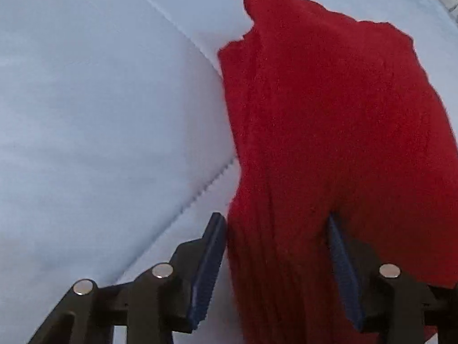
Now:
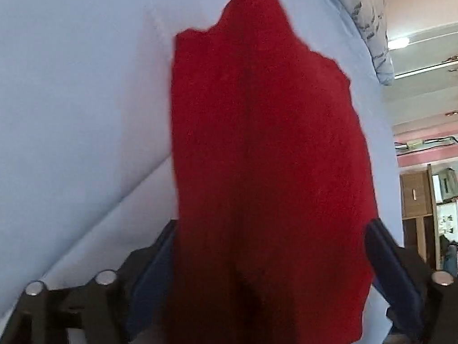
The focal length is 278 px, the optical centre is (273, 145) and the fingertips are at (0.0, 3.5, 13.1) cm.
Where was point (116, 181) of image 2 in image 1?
[185, 188]
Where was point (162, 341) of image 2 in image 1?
[239, 325]
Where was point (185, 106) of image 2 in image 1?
[240, 109]
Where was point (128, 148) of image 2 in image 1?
[193, 159]
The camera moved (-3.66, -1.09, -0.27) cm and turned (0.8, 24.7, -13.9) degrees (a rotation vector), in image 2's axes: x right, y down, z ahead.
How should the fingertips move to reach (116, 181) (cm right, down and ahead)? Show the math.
Match in image 1: (185, 188)
Lens distortion: too large to triangulate
Depth by eye ≈ 11.8 cm
Right of the camera ≈ -7.5 cm
Down from the camera ≈ 1.7 cm
Offset = (right, down, depth) − fingertips = (-7.5, 1.7, 11.8) − (0.0, 3.5, 13.1) = (-7.5, -1.8, -1.3) cm
Would closing now pinch that exact spot? no
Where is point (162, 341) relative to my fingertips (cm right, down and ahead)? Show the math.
Match in image 1: (239, 325)
Lens distortion: too large to triangulate
Depth by eye ≈ 11.2 cm
Right of the camera ≈ -5.9 cm
Down from the camera ≈ 10.4 cm
Offset = (right, down, depth) − fingertips = (-5.9, 10.4, 11.2) − (0.0, 3.5, 13.1) = (-5.9, 6.9, -1.9) cm
Would closing now pinch that exact spot? no
